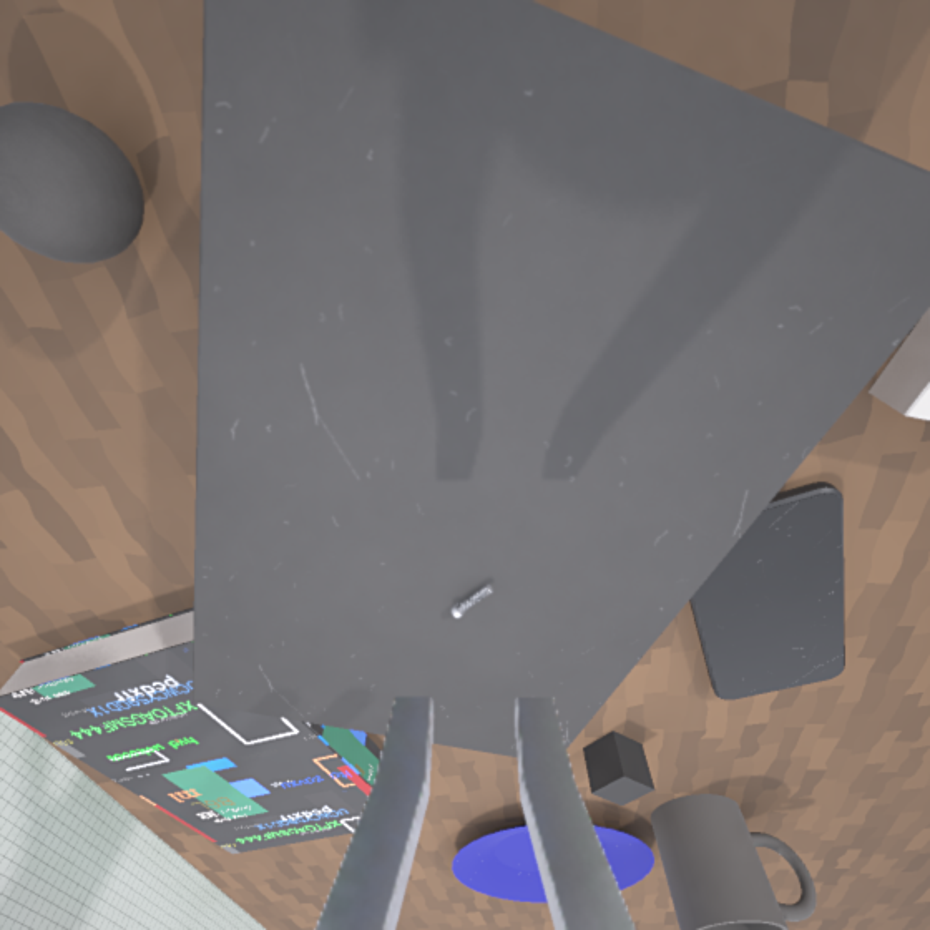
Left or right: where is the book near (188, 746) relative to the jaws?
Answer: left
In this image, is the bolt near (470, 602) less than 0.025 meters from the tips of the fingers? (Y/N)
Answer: N
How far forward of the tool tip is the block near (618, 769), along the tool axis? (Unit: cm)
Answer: 10 centimeters
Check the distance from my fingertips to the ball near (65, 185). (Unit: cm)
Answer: 18 centimeters
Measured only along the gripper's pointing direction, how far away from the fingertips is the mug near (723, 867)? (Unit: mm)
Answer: 74 millimeters
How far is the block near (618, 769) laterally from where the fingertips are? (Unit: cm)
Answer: right by 10 centimeters
